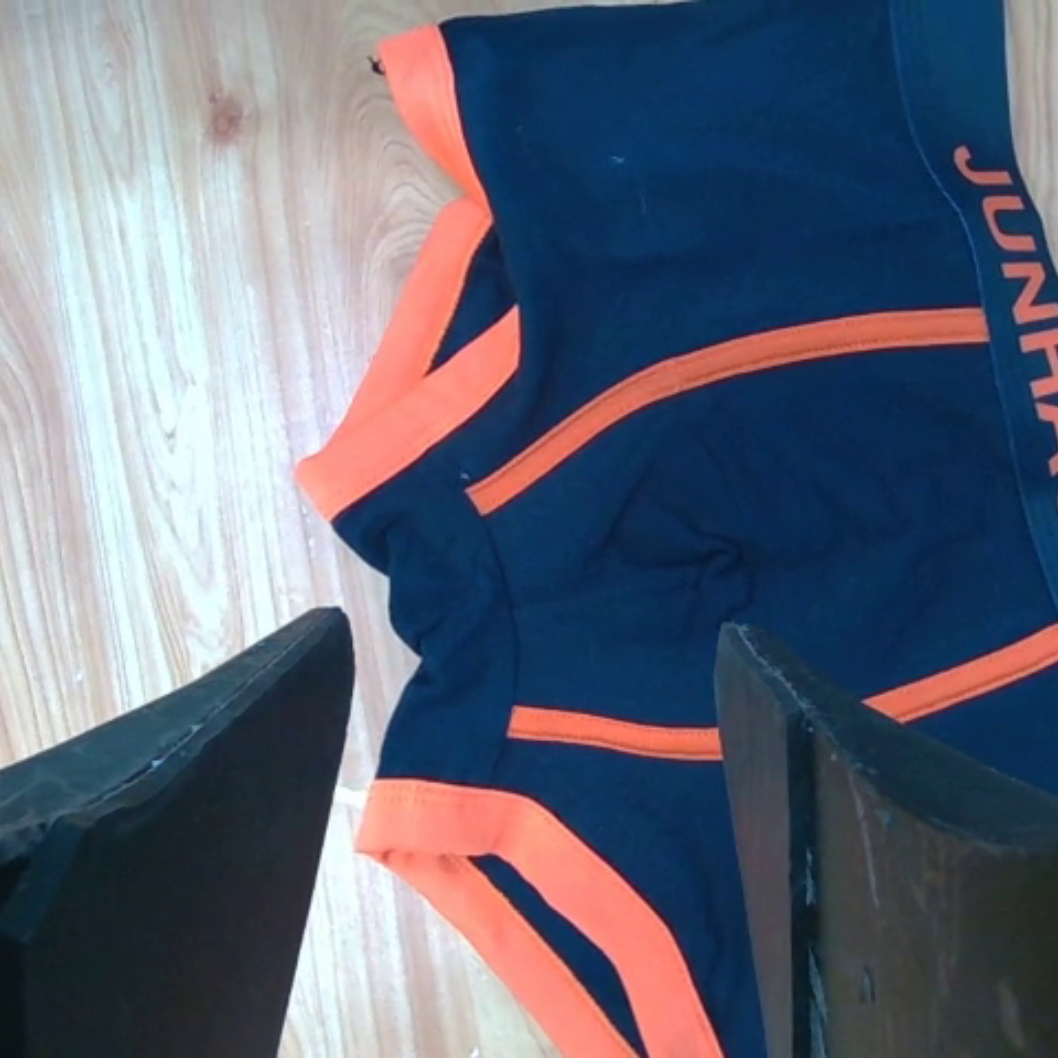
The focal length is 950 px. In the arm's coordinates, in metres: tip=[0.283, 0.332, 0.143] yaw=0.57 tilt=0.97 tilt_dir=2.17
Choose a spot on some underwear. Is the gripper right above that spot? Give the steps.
Underwear: pixel (737, 402)
Where the gripper would land: (571, 626)
Error right in the image ≈ 0.046 m
Error up in the image ≈ 0.061 m
Image right, in the arm's axes = (cos(yaw), sin(yaw)) = (cos(0.57), sin(0.57)) = (0.842, 0.540)
Image up, in the arm's axes = (-sin(yaw), cos(yaw)) = (-0.540, 0.842)
Move = error right × image right + error up × image up = 0.046 × (0.842, 0.540) + 0.061 × (-0.540, 0.842) = (0.006, 0.076) m
Goal = tip + move = (0.283, 0.332) + (0.006, 0.076) = (0.289, 0.408) m
Distance to move = √(0.006² + 0.076²) = 0.076 m
Lined up (within 0.02 m)? 0.076 ≥ 0.02, so no
